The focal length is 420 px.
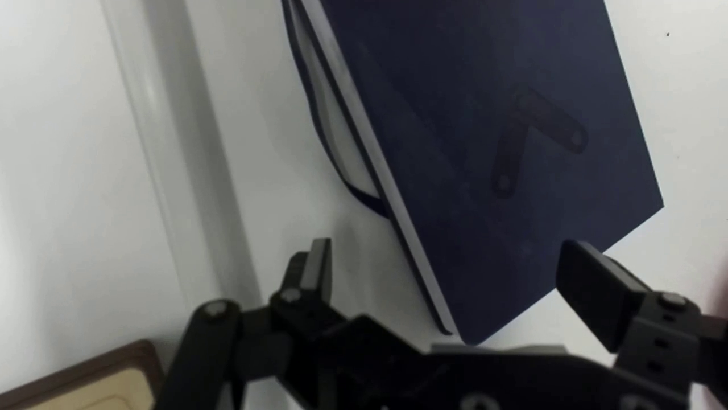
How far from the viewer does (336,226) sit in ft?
0.604

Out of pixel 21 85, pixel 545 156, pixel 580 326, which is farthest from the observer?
pixel 580 326

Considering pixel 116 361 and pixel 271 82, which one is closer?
pixel 116 361

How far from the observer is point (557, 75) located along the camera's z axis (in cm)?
18.9

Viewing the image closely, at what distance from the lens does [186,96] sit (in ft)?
0.522

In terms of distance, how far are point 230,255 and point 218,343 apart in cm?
7.5

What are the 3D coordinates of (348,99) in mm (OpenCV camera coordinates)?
(-6, -41, 162)

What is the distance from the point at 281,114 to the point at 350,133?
0.031 metres

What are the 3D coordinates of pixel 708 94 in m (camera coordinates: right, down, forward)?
(0.221, -0.072, 0.269)

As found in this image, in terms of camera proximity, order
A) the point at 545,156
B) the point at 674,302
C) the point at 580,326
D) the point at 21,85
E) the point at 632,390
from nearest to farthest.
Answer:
the point at 632,390 → the point at 674,302 → the point at 21,85 → the point at 545,156 → the point at 580,326

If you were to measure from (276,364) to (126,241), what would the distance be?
0.078 m

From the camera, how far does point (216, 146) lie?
0.538 feet

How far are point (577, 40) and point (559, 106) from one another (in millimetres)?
33

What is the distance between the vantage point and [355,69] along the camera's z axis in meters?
0.152

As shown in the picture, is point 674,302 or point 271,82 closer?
point 674,302

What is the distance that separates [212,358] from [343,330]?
29 mm

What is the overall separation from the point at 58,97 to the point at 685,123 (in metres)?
0.329

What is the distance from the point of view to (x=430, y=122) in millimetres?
165

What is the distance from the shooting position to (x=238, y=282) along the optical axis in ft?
0.556

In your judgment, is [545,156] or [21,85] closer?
[21,85]

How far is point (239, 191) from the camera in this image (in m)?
0.168

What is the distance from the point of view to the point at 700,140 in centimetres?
26.9

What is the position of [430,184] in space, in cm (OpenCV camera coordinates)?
(2.6, -0.8, 16.5)
